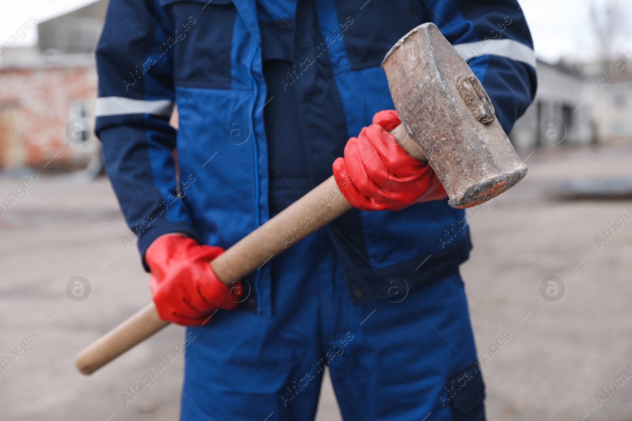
1. Measure how far the sledgehammer at column 423, row 133 and the dark t-shirt at column 283, row 118 are from each other. Report lengths in centimeters. A rough figure will do.
22
2. Say the depth of the sledgehammer. Report lengths in centimeters. A rough figure will do.
87
3. From the red glove at column 384, row 170, how far is the jacket zipper at column 257, row 165? Report lengths in centimeters. A rough figure will do.
19
4. distance camera the worn wooden handle at column 241, row 258
Report lengths in centimeters. A rough figure will do.
100
5. camera to the jacket zipper distance pls
Report lengths in centimeters. A rough figure will do.
99
6. Say the depth of the dark t-shirt. Report lengths in centimeters. A rough figure will do.
100
